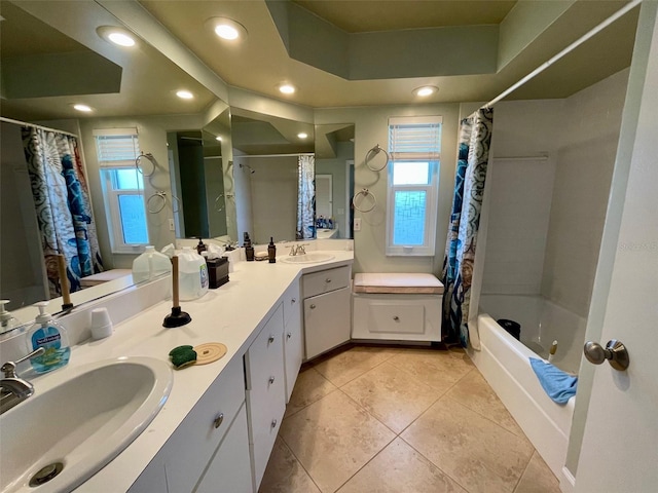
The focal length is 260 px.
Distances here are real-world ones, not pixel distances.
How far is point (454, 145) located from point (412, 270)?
46.6 inches

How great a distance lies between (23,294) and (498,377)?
94.2 inches

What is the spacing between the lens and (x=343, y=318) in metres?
2.22

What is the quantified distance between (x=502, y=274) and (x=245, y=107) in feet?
8.76

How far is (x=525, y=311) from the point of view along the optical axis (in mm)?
2418

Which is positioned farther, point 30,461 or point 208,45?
point 208,45

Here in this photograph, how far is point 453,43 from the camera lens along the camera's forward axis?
171 cm

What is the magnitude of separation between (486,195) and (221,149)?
201cm

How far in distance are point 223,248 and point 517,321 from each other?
2643 mm

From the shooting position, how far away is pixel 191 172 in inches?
62.0

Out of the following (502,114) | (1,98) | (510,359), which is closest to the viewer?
(1,98)

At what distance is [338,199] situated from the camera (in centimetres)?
244

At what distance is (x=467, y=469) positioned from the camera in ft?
4.25

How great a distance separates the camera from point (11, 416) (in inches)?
22.0

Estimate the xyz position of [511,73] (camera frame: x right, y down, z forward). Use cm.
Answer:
(120, -114, 173)

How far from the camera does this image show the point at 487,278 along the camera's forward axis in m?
2.50

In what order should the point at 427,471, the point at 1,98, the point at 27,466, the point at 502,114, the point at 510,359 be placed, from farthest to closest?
the point at 502,114 > the point at 510,359 > the point at 427,471 > the point at 1,98 > the point at 27,466

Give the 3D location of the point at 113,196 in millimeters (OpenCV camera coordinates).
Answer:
(-856, -198, 1045)

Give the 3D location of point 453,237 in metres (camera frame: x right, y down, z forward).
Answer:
(1.07, -0.07, 2.25)

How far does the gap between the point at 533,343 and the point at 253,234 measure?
2636 millimetres

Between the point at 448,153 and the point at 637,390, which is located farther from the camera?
the point at 448,153

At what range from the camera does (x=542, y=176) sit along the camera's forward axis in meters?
2.33

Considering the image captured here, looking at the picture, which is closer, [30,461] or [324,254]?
[30,461]
